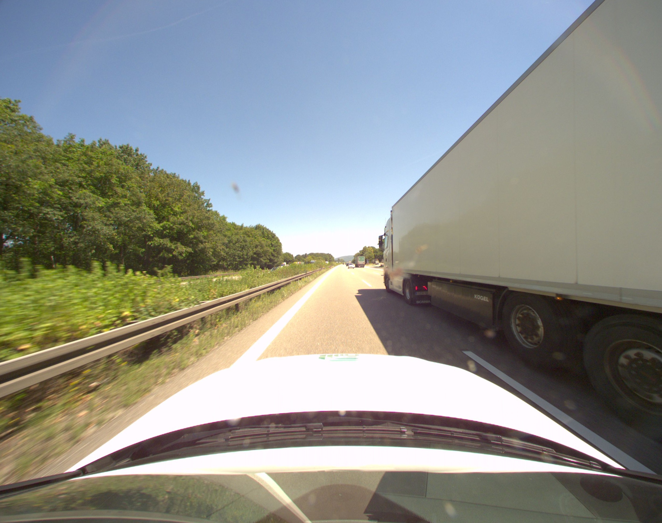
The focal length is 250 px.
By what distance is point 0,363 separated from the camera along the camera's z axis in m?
2.37

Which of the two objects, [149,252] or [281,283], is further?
[149,252]

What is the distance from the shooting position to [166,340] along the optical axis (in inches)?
180

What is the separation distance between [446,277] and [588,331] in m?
2.96

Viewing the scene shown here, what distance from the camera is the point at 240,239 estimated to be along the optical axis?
67.5m

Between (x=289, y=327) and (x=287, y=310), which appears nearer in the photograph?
(x=289, y=327)

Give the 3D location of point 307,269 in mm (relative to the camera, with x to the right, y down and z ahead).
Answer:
(-2691, 892, 23460)

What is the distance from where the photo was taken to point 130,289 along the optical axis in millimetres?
4262

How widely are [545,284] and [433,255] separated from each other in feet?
11.4

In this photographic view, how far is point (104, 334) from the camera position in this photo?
122 inches

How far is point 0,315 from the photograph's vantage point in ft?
7.75

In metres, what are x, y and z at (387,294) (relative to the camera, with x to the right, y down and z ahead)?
(2.41, 1.61, 11.65)

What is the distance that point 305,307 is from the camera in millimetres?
8535

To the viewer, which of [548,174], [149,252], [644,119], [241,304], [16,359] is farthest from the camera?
[149,252]

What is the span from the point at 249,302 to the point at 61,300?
590 centimetres

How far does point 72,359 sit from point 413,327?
5651 mm

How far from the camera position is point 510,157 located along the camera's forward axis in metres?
3.58

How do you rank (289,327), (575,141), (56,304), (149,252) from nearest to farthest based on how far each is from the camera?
(575,141)
(56,304)
(289,327)
(149,252)

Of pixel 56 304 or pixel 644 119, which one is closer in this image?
pixel 644 119

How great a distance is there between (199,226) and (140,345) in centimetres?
4312

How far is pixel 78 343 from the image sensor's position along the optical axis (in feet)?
9.14

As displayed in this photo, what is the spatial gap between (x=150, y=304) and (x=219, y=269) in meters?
72.6

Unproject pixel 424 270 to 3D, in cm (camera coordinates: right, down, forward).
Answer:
(256, 30, 716)
